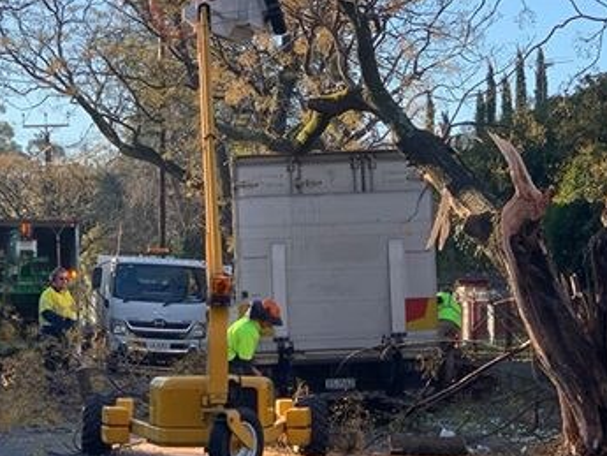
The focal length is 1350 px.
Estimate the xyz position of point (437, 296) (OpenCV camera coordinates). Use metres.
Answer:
(1.80, 0.93, 18.17)

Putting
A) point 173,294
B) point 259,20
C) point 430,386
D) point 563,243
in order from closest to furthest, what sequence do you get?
point 259,20, point 430,386, point 563,243, point 173,294

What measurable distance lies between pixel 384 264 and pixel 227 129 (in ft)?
34.9

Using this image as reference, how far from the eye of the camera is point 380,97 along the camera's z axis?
16.0 metres

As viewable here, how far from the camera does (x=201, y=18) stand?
12.7 m

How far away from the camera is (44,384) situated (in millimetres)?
18282

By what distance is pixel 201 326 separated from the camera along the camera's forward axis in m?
26.8

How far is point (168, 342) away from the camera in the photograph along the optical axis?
2624cm

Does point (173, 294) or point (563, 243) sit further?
point (173, 294)

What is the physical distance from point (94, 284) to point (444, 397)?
44.1ft

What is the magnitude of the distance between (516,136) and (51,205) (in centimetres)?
3497

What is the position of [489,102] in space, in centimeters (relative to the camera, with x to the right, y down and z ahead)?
(393, -264, 2832)

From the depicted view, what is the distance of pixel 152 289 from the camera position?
88.7 feet

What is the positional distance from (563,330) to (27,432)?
7.30 meters

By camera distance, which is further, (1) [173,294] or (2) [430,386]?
(1) [173,294]

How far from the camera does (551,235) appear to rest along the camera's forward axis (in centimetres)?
2143

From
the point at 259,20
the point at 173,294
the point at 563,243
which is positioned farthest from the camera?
the point at 173,294

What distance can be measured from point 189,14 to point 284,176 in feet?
16.8

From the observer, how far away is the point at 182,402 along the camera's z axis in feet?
44.3

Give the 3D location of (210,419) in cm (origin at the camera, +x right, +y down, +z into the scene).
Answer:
(-92, 188, 1328)

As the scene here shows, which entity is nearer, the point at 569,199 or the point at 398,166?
the point at 398,166

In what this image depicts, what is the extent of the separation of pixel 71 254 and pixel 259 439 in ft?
56.8

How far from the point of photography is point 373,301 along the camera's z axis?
17.9 meters
